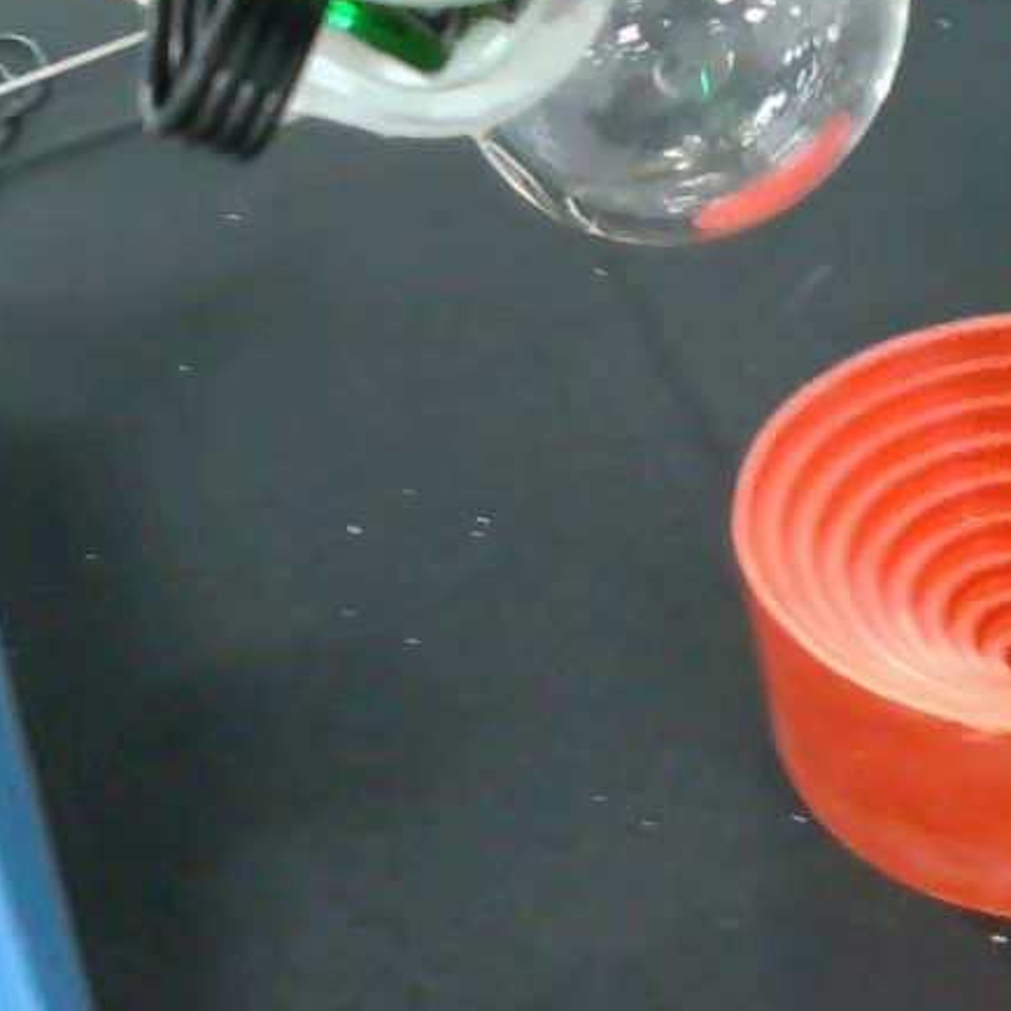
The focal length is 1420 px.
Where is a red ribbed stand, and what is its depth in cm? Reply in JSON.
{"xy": [1002, 711], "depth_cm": 20.2}
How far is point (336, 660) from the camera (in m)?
0.305
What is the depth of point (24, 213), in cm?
48.2
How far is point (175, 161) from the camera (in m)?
0.483
